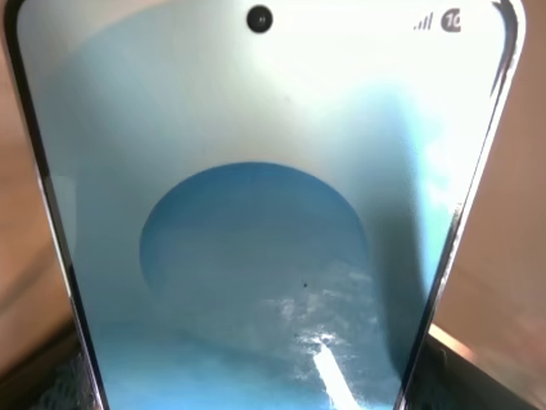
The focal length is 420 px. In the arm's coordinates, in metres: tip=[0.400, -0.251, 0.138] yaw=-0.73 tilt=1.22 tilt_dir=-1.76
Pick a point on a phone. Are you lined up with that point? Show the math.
Phone: at (262, 109)
Where the gripper would land if lowered straight down: (249, 350)
Gap right in the image ≈ 0.034 m
Gap up in the image ≈ 0.041 m
Image right, in the arm's axes = (cos(yaw), sin(yaw)) = (cos(-0.73), sin(-0.73)) = (0.745, -0.667)
Image up, in the arm's axes = (-sin(yaw), cos(yaw)) = (0.667, 0.745)
Move = gap right × image right + gap up × image up = 0.034 × (0.745, -0.667) + 0.041 × (0.667, 0.745) = (0.053, 0.008) m
Goal = tip + move = (0.400, -0.251) + (0.053, 0.008) = (0.453, -0.243) m
Distance to move = √(0.053² + 0.008²) = 0.054 m
Lined up (within 0.02 m)? 0.054 ≥ 0.02, so no
